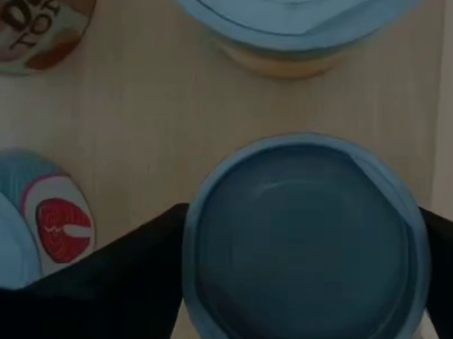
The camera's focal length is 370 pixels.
Q: Check whether the small can at (303, 243) sits less than 2.8 cm away from the jaw tips. (yes/no)
A: Yes.
